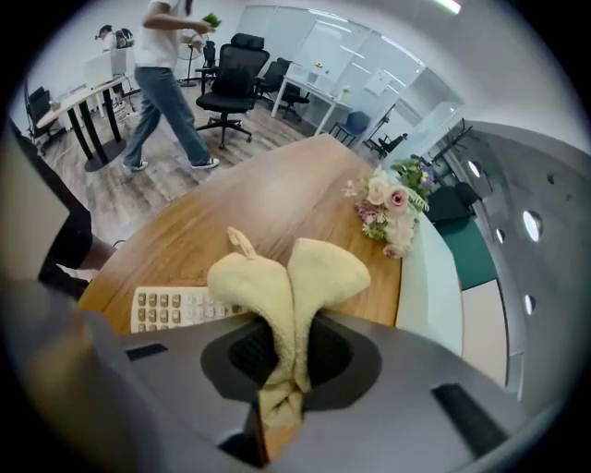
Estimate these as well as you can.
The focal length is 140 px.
> Of the two, the spot at (244,124) and the spot at (295,124), which is closest to the camera?
The spot at (244,124) is nearer.
> Does the spot at (263,149) lie beyond 62 cm of the camera? (yes/no)
yes
> What's the depth of the spot at (275,139) in this frame?
Estimated at 167 cm.
